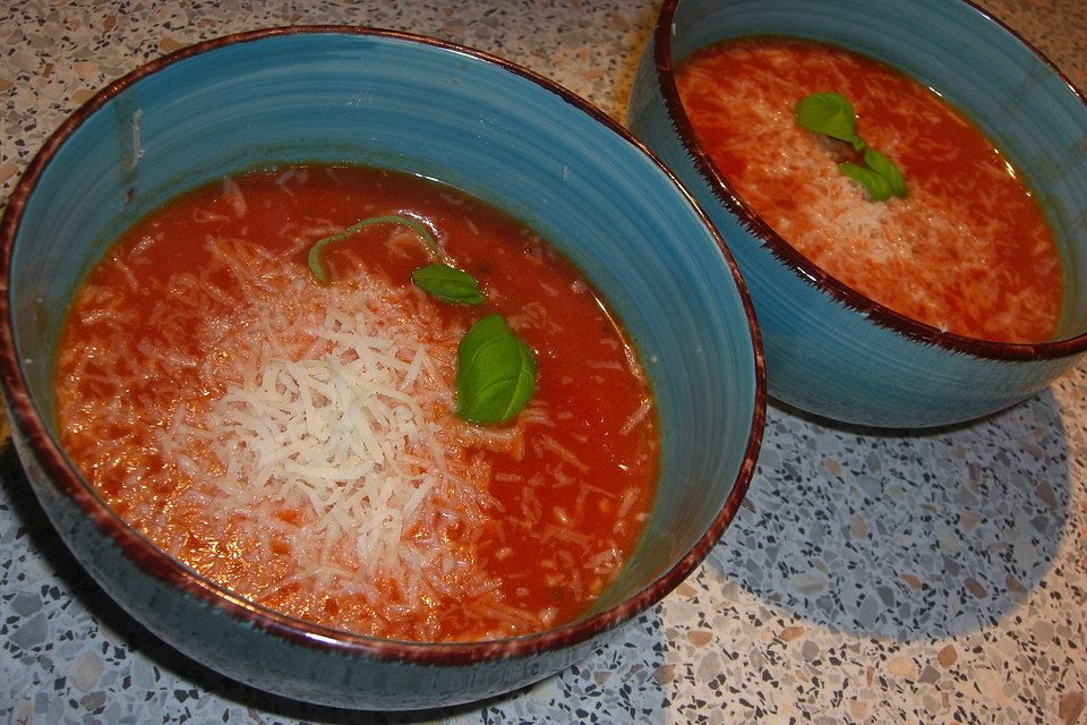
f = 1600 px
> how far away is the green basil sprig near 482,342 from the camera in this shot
289 mm
